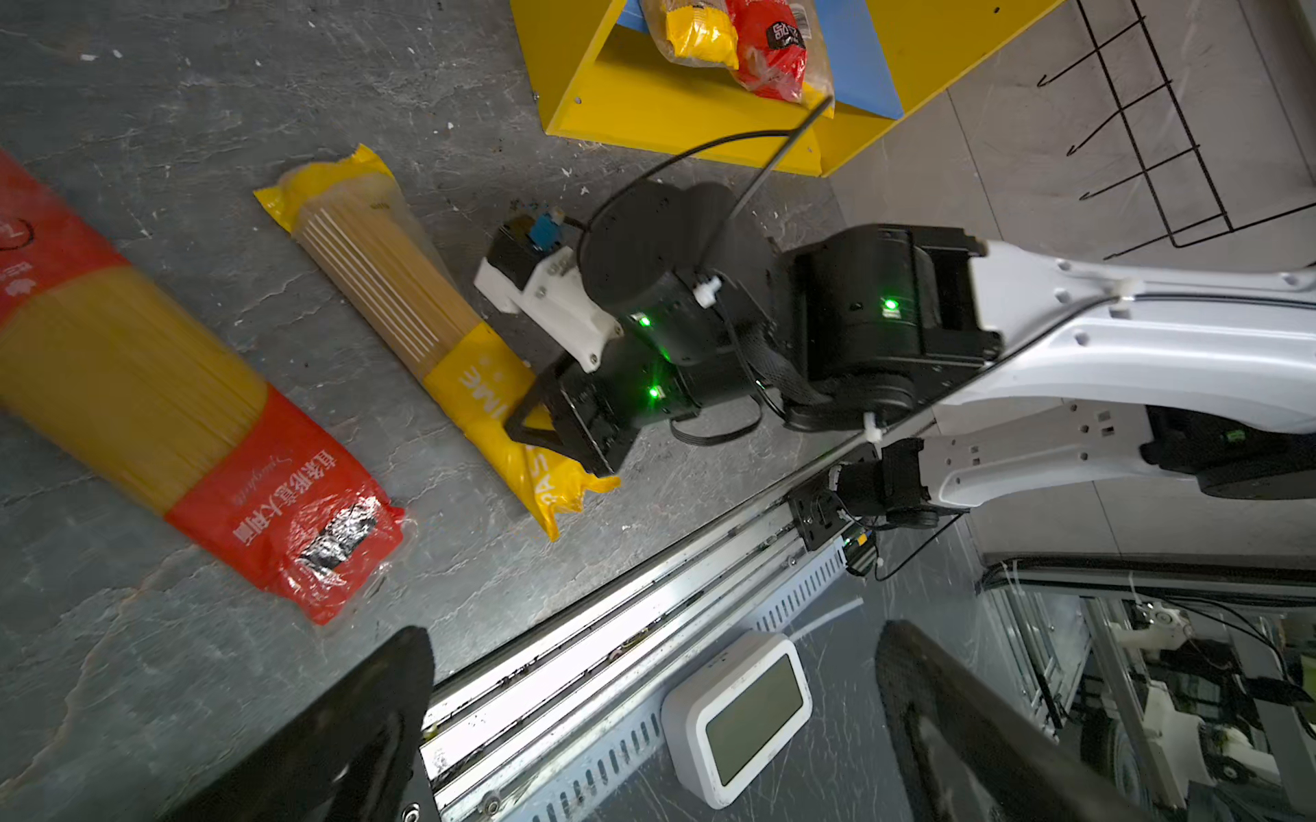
In the camera image, the yellow-ended pack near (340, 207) is absent from which side of the white alarm clock: left or right? Answer: right
Sliding a ruler held flat across the picture from its bottom edge upward, which of the yellow-ended pack or the white alarm clock does the ruler reach first? Answer: the white alarm clock
If rows were numbered upward starting from the bottom edge, which of the white alarm clock or the yellow-ended pack would be in a higher-numbered row? Answer: the yellow-ended pack
Suppose the image is mirrored so that its left and right trade places. Is the yellow-ended pack then on the left or right side? Answer: right
